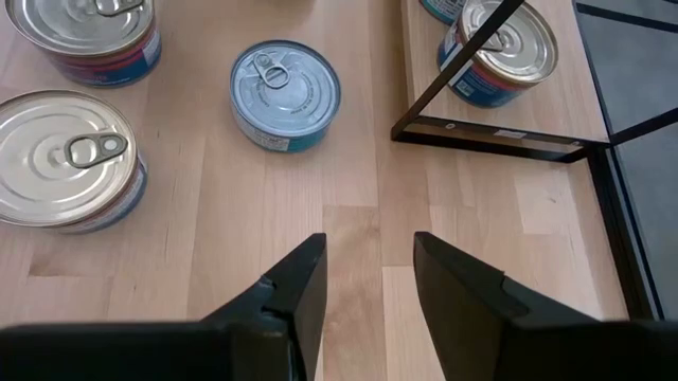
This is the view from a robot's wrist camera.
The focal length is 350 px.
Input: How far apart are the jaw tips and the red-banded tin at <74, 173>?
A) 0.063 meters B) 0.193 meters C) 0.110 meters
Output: B) 0.193 meters
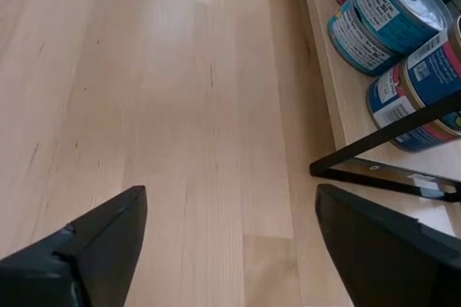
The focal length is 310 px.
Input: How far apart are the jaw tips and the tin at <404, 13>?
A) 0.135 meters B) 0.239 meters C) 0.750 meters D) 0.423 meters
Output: B) 0.239 meters
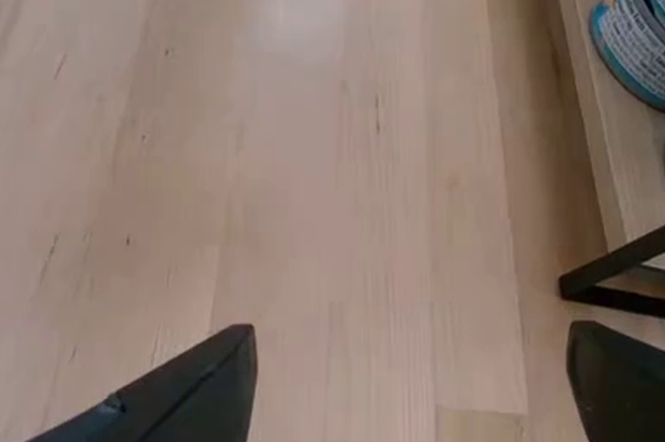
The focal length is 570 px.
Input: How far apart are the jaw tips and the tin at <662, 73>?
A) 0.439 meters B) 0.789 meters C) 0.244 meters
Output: C) 0.244 meters
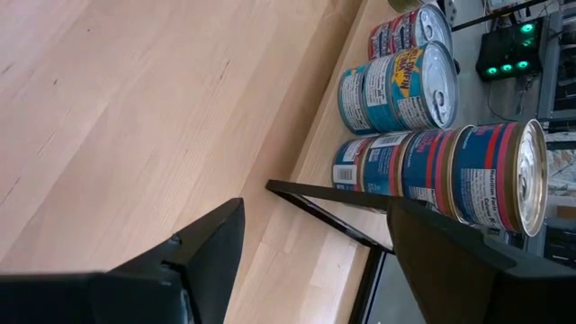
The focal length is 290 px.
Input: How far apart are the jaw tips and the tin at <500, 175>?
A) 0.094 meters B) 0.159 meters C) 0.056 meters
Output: B) 0.159 meters
